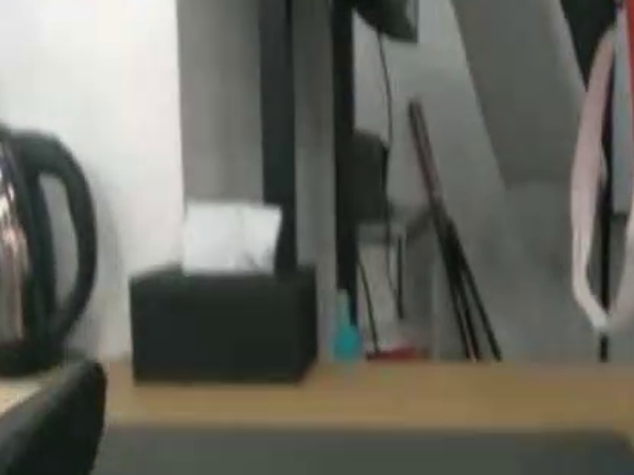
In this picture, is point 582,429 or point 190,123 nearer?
point 582,429

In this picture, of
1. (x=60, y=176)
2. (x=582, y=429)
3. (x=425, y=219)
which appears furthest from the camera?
(x=425, y=219)

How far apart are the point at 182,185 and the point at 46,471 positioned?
0.904m

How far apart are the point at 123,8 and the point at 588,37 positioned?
1281 millimetres

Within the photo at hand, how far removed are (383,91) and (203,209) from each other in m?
2.322

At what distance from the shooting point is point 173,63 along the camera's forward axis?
0.978 metres

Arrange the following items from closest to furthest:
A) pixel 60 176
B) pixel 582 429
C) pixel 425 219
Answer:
pixel 582 429 < pixel 60 176 < pixel 425 219

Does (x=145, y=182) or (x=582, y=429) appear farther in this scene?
(x=145, y=182)

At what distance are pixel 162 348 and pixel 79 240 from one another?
164mm

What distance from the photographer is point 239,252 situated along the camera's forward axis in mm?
909

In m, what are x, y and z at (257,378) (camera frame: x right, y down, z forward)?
(-0.068, 0.125, 0.866)

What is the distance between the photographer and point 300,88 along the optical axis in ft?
4.662

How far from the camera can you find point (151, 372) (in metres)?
0.880

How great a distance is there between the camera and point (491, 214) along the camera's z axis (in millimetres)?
3426

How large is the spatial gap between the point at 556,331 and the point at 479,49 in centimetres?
163.2

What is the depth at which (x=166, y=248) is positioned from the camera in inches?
39.42

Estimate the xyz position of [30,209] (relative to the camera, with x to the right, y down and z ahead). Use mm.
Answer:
(-352, -23, 933)

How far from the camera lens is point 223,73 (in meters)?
1.096

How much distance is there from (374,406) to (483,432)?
5.06 inches

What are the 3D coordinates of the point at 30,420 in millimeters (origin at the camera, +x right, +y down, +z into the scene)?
(-38, 18, 99)

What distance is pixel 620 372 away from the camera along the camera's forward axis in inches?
34.37

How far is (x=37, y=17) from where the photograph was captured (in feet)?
3.320
